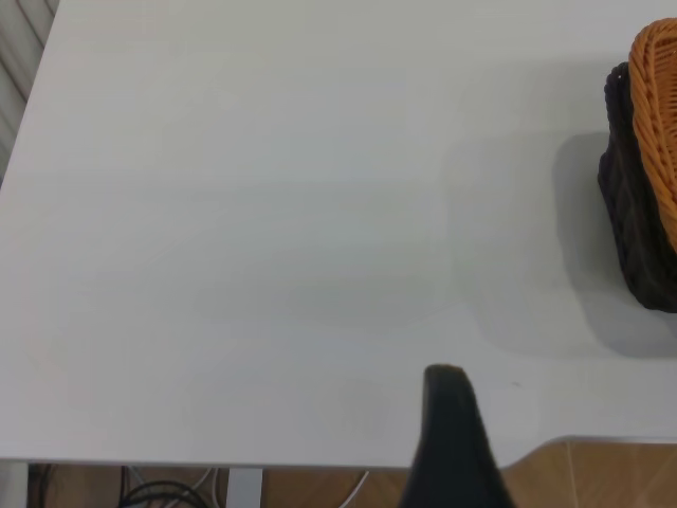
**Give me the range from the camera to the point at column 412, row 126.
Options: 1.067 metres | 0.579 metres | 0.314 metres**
0.579 metres

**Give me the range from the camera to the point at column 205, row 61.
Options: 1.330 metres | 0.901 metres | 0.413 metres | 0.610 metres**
0.610 metres

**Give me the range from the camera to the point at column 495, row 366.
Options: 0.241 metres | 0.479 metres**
0.479 metres

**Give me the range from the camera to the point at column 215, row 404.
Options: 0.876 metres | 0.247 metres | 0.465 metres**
0.465 metres

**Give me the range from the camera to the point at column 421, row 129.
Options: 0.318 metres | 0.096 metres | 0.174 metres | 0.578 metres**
0.578 metres

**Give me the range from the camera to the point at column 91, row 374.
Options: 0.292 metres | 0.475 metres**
0.475 metres

